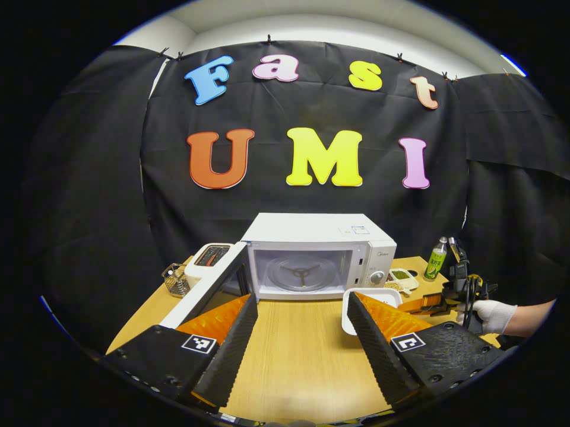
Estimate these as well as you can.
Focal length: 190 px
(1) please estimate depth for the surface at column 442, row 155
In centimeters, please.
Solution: 70.6cm
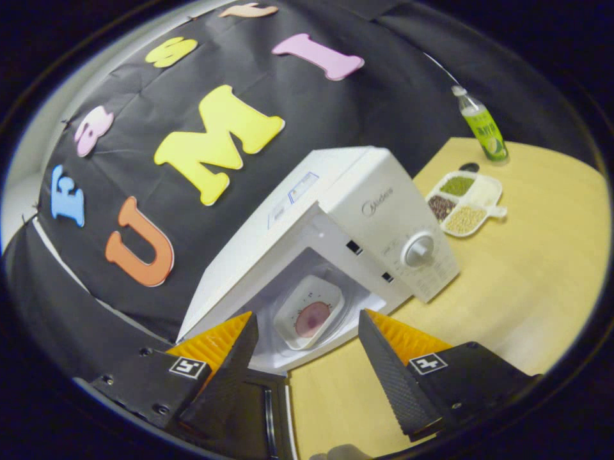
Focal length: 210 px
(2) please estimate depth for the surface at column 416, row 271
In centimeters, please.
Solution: 20.5cm
